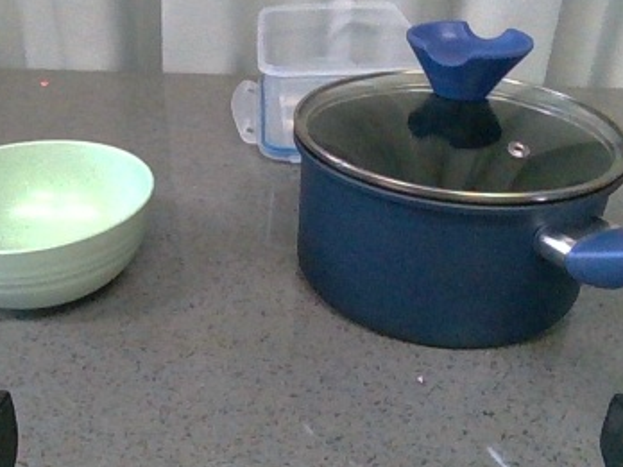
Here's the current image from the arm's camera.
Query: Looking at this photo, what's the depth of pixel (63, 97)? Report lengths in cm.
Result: I'd say 66.8 cm.
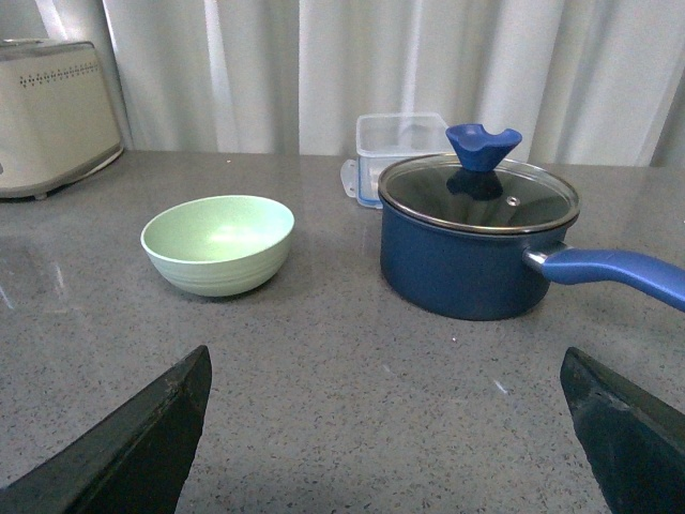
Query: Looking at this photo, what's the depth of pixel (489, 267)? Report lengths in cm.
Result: I'd say 31.6 cm.
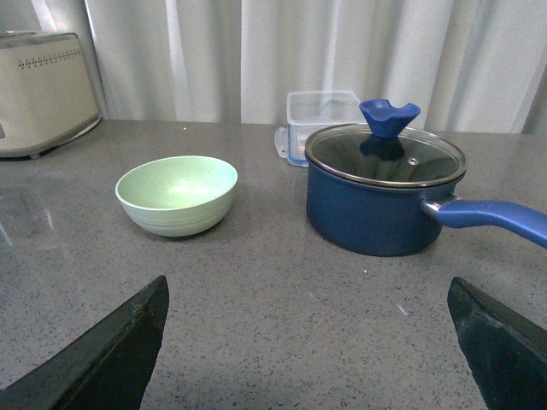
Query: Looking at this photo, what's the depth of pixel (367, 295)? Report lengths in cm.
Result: I'd say 30.2 cm.
